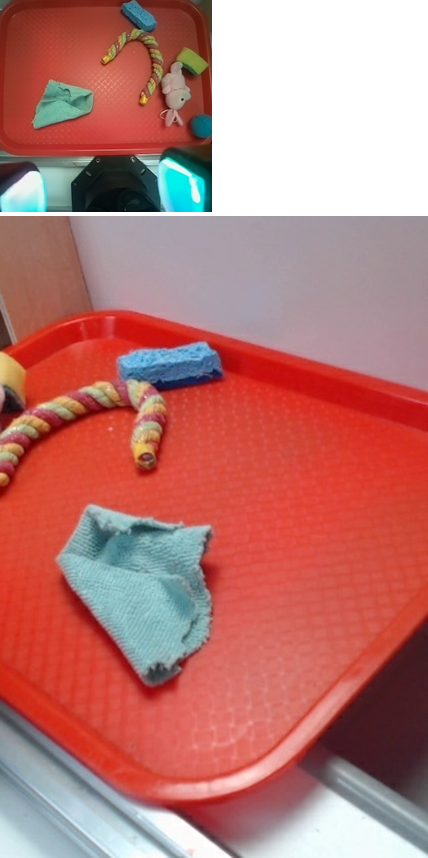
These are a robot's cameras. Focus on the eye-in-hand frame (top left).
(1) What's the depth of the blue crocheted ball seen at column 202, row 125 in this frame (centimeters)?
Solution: I'd estimate 27.3 cm.
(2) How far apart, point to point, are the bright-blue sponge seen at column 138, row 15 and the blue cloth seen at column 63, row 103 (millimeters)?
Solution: ~223 mm
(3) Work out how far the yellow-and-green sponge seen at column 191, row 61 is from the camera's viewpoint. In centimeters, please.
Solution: Approximately 27.5 cm.
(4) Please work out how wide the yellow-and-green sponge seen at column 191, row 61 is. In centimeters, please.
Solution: Something like 3.4 cm.
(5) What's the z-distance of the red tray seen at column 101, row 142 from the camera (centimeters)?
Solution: 29.1 cm, roughly.
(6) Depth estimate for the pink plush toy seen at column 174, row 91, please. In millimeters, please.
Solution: It's 271 mm away.
